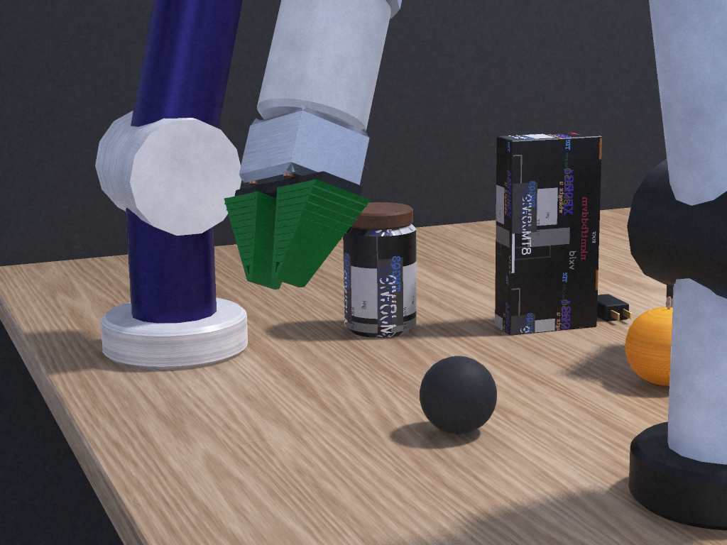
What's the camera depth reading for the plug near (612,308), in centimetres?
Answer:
The plug near (612,308) sits about 126 centimeters away.
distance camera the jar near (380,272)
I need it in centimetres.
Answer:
The camera is 119 centimeters from the jar near (380,272).
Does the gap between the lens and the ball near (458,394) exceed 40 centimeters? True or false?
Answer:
true
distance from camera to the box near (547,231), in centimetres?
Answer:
The camera is 120 centimeters from the box near (547,231).
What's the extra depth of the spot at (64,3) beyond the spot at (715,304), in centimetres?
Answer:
It's 71 centimeters farther away.
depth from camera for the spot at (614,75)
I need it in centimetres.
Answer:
Roughly 179 centimeters from the viewpoint.
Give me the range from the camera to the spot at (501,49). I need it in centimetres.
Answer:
The camera is 172 centimeters from the spot at (501,49).
